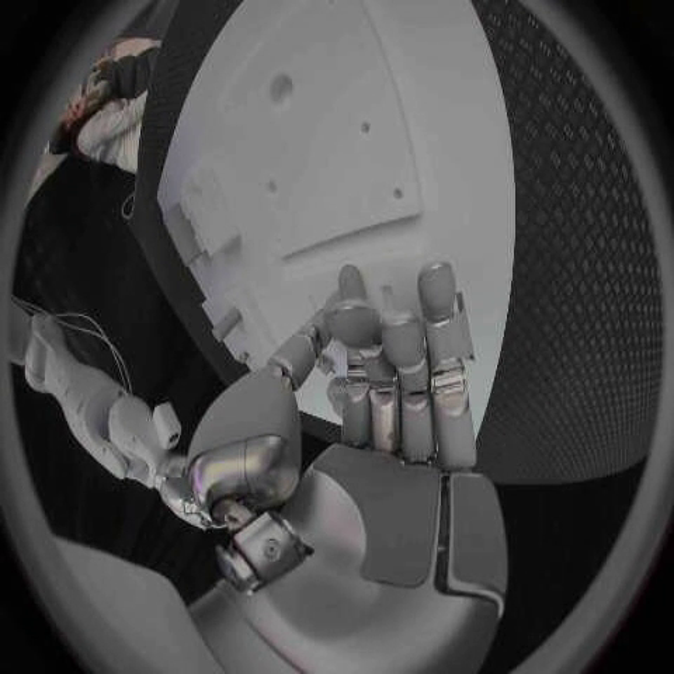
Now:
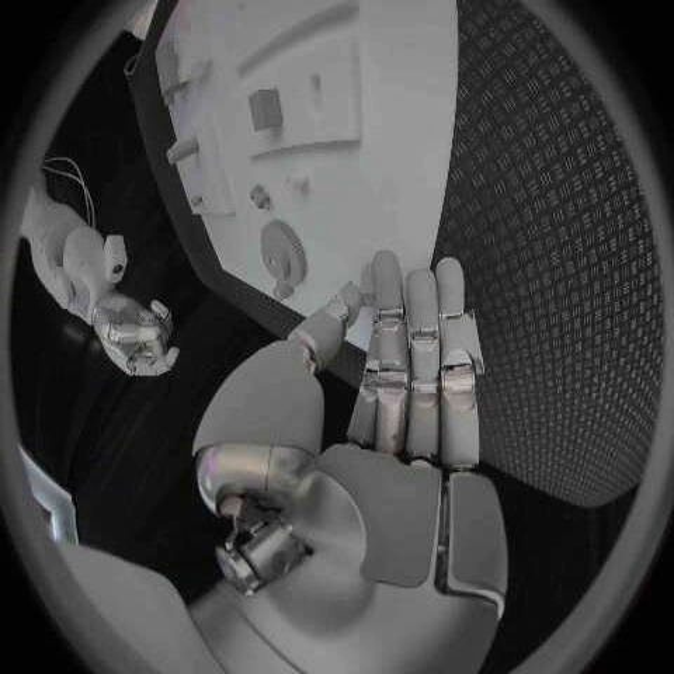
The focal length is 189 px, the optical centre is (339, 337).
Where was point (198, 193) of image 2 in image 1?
[244, 350]
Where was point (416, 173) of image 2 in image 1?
[477, 346]
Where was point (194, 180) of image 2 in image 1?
[236, 339]
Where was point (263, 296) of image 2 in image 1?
[323, 422]
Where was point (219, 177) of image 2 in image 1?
[270, 343]
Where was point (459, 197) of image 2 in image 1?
[507, 348]
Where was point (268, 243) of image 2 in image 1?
[340, 400]
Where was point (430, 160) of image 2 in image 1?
[488, 336]
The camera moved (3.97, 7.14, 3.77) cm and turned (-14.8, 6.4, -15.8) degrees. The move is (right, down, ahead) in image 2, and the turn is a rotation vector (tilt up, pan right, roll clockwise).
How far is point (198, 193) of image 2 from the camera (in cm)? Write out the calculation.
Match in image 1: (244, 350)
Lens distortion: too large to triangulate
Depth ≈ 19.0 cm
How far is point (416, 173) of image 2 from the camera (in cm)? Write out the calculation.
Match in image 1: (477, 346)
Lens distortion: too large to triangulate
Depth ≈ 8.3 cm
